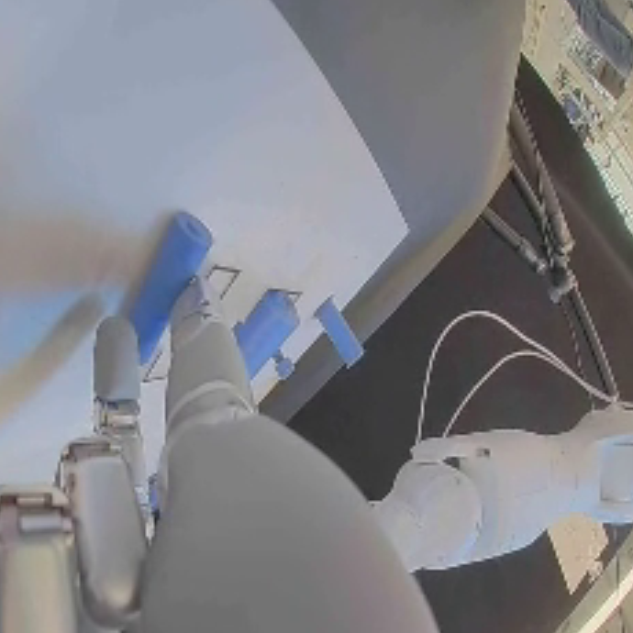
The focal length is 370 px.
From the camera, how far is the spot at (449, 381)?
733 mm
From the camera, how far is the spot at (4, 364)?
87 mm
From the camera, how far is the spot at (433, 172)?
291 mm
